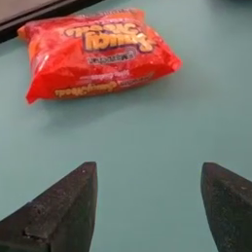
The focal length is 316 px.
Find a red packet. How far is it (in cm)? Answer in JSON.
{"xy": [98, 52], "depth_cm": 30.3}
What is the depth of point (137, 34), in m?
0.317
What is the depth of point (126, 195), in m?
0.247
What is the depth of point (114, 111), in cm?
30.2
